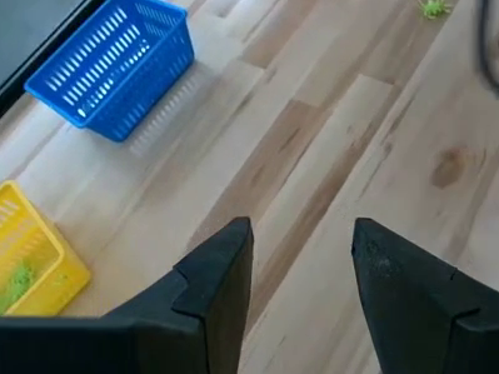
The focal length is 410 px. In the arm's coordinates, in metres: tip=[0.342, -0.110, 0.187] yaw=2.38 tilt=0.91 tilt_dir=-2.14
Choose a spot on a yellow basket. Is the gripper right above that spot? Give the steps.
Yellow basket: at (5, 238)
Where the gripper would land: (357, 341)
Offset right in the picture ≈ -0.304 m
Offset up in the picture ≈ 0.096 m
Picture right, in the arm's axes = (cos(yaw), sin(yaw)) = (cos(2.38), sin(2.38)) = (-0.724, 0.690)
Picture up, in the arm's axes = (-sin(yaw), cos(yaw)) = (-0.690, -0.724)
Move = offset right * picture right + offset up * picture up = -0.304 * (-0.724, 0.690) + 0.096 * (-0.690, -0.724) = (0.154, -0.279) m
Target = tip + move = (0.342, -0.110) + (0.154, -0.279) = (0.496, -0.389) m
Length of the move = sqrt(0.154^2 + (-0.279)^2) = 0.319 m
Lined up (within 0.02 m)? 0.319 >= 0.02, so no
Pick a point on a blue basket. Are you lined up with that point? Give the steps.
Blue basket: at (110, 71)
Where the gripper would land: (357, 341)
Offset right in the picture ≈ -0.245 m
Offset up in the picture ≈ 0.297 m
Picture right, in the arm's axes = (cos(yaw), sin(yaw)) = (cos(2.38), sin(2.38)) = (-0.724, 0.690)
Picture up, in the arm's axes = (-sin(yaw), cos(yaw)) = (-0.690, -0.724)
Move = offset right * picture right + offset up * picture up = -0.245 * (-0.724, 0.690) + 0.297 * (-0.690, -0.724) = (-0.028, -0.384) m
Target = tip + move = (0.342, -0.110) + (-0.028, -0.384) = (0.314, -0.494) m
Length of the move = sqrt((-0.028)^2 + (-0.384)^2) = 0.385 m
Lined up (within 0.02 m)? 0.385 >= 0.02, so no
